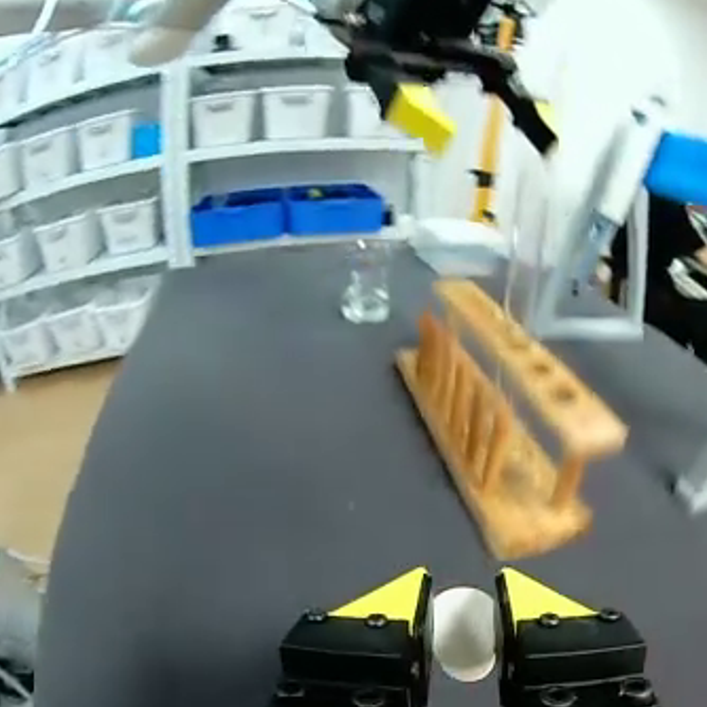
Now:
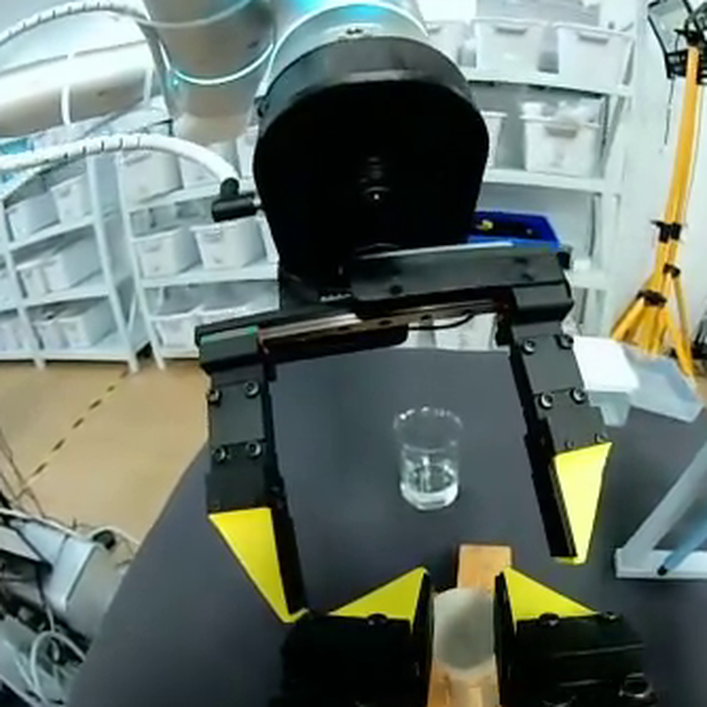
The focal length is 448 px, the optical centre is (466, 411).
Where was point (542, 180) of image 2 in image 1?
[365, 144]
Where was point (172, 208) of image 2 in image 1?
[9, 219]
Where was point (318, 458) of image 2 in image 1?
[257, 312]
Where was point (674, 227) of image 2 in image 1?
[487, 175]
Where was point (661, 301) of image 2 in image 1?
hidden
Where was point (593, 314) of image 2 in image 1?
hidden
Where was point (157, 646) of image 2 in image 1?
[154, 461]
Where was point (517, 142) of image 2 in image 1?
[341, 114]
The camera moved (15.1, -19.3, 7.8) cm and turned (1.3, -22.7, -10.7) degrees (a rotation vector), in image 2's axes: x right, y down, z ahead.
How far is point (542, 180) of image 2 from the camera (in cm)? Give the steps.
Match in image 1: (365, 144)
Lens distortion: too large to triangulate
Estimated depth ≈ 154.8 cm
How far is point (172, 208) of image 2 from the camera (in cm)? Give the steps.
Match in image 1: (9, 219)
Lens distortion: too large to triangulate
Estimated depth ≈ 200.6 cm
